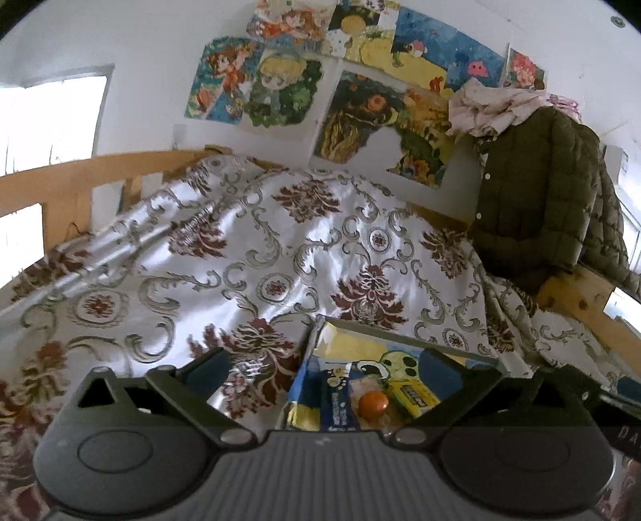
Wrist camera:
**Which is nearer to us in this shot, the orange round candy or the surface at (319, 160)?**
orange round candy

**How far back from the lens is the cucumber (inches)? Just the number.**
not in the image

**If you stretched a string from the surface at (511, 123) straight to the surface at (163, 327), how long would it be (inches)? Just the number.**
42.8

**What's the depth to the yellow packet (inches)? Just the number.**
13.5

